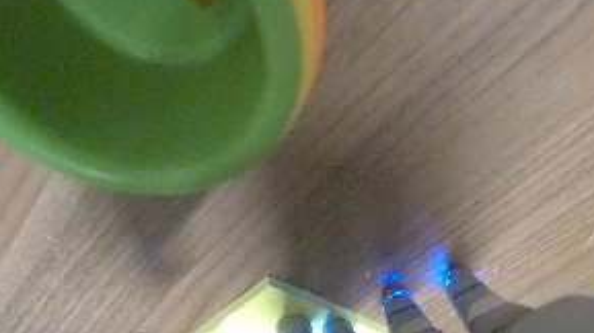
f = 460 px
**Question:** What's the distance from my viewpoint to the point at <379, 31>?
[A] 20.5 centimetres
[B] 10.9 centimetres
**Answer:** B

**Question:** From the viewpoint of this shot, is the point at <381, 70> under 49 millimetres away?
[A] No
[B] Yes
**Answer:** A

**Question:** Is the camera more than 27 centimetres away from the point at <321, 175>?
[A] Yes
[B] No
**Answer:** B

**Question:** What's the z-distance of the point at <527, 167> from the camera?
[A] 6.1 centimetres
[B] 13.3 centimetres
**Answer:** B

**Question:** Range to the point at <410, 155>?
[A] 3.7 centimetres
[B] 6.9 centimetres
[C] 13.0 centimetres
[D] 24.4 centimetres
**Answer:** C

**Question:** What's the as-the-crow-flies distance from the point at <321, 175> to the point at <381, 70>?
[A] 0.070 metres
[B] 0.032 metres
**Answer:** B

